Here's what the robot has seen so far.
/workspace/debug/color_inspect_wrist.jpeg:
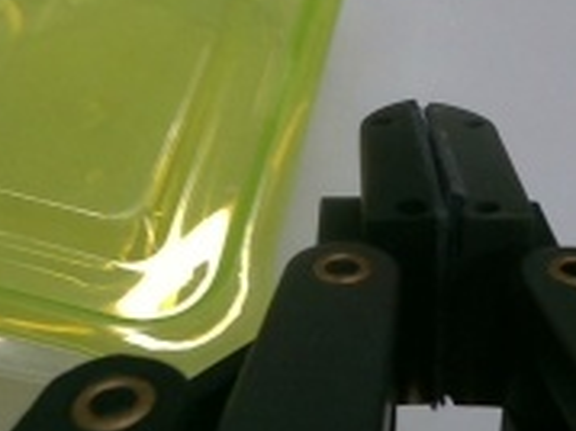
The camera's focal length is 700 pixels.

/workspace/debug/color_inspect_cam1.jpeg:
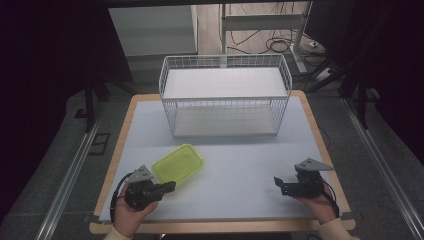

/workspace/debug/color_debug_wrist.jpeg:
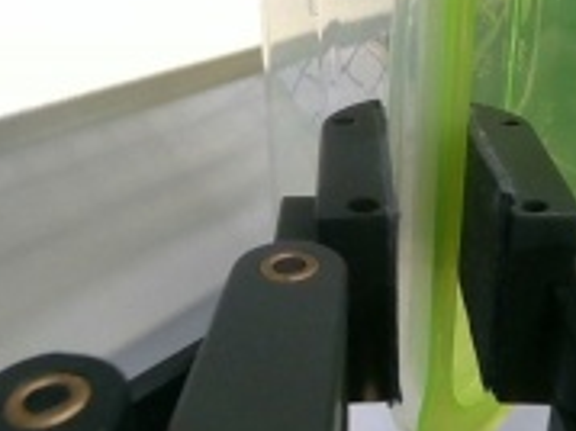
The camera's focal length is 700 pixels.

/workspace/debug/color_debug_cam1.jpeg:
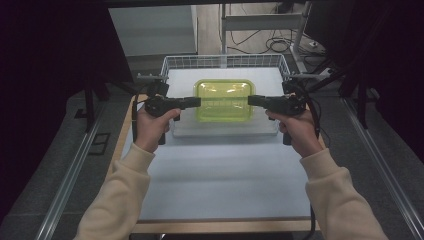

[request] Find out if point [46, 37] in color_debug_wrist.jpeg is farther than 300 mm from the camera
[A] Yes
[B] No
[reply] A
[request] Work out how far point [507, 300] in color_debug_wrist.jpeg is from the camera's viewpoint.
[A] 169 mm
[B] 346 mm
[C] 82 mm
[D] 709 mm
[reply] C
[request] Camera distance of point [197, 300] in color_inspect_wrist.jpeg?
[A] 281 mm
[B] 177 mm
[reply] B
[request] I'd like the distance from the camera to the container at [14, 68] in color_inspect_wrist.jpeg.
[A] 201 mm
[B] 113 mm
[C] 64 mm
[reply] A
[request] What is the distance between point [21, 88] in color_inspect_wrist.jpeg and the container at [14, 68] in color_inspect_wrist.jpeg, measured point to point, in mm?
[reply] 7 mm
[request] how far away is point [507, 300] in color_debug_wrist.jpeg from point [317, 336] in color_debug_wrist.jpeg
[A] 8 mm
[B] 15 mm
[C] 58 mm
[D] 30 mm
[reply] D
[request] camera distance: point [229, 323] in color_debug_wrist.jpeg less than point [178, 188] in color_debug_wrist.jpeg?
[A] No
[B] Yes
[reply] B
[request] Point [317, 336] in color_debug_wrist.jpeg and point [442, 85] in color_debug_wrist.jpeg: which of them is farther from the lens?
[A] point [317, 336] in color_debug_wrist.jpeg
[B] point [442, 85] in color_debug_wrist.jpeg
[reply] B
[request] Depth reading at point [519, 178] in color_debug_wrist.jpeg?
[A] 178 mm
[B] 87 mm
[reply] B
